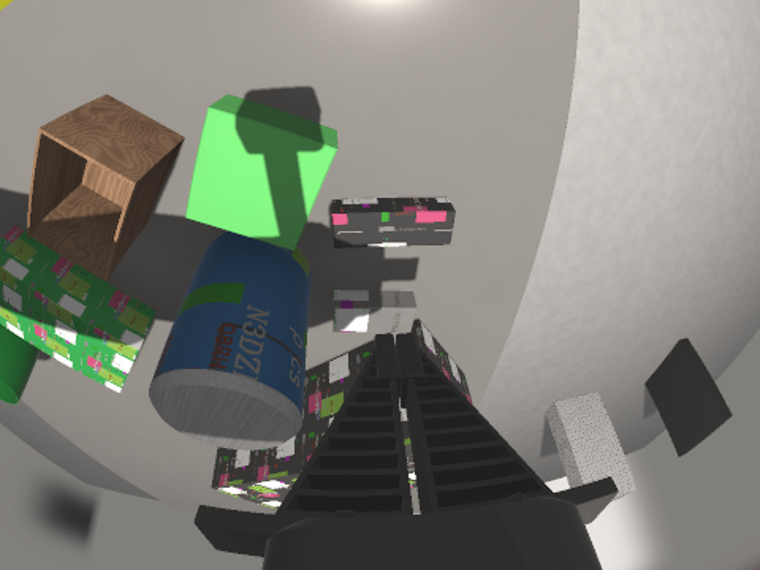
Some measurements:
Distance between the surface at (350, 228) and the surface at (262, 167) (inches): 2.4
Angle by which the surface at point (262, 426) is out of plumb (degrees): 90
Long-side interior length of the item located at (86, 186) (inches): 2.4
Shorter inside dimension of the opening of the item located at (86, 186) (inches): 2.1
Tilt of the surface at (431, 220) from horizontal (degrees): 2
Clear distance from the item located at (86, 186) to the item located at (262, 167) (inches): 0.7
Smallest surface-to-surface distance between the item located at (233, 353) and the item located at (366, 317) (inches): 0.7
